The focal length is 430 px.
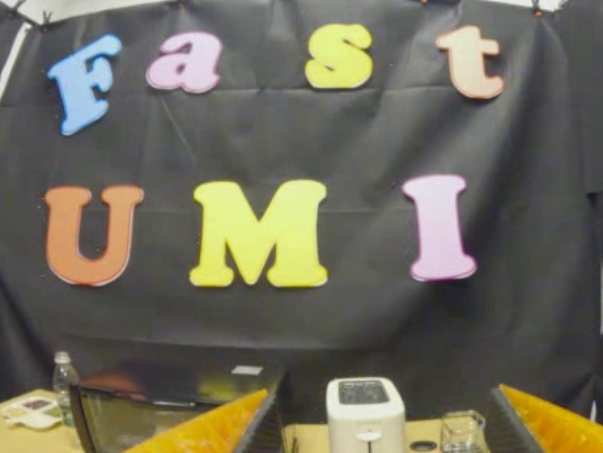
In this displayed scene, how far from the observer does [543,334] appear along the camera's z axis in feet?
3.225

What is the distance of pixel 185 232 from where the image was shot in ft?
3.591

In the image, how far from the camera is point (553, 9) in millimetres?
1160

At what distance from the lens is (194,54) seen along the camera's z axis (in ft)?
3.844

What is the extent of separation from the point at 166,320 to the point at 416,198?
0.757 m

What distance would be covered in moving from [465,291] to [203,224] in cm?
72.0

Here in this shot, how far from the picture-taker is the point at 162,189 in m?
1.116

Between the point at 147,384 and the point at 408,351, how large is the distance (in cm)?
65.2

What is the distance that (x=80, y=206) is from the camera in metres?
1.112

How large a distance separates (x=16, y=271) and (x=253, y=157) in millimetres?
845

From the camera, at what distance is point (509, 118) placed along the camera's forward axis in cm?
107.2

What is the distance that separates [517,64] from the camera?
3.650 feet

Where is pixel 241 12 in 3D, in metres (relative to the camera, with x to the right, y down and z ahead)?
(-0.220, -0.777, 1.195)

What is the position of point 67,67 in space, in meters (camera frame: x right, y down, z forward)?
(-0.815, -0.598, 1.175)

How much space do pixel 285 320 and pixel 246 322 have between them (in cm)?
10.2

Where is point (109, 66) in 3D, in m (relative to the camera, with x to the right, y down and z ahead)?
(-0.640, -0.577, 1.175)

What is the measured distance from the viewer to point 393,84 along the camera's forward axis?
1.148 metres

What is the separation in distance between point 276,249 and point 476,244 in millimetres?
530
